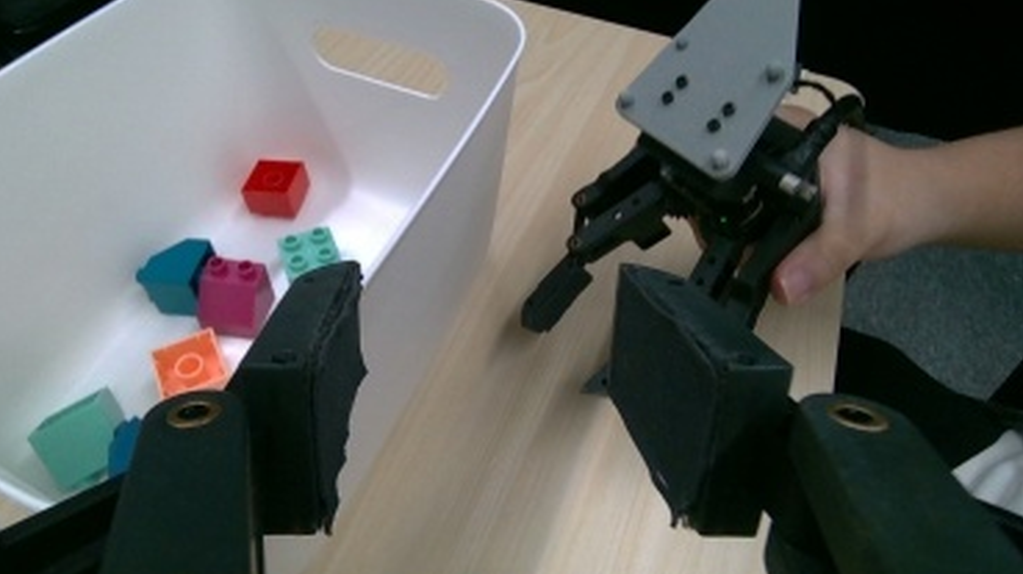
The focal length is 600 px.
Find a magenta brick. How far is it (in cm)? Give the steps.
Position in the image: (237, 292)
Endpoints: (232, 333), (239, 261)
Size in pixels = √((239 − 232)² + (333 − 261)²) = 72 px
Physical size ≈ 3.9 cm
Depth = focal length × physical size / size in pixels = 600 × 3.9 / 72 = 32.5 cm
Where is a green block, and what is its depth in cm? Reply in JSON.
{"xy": [73, 436], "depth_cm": 26.7}
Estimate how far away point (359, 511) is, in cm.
28.0
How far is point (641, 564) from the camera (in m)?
0.266
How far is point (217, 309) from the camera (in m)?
0.318
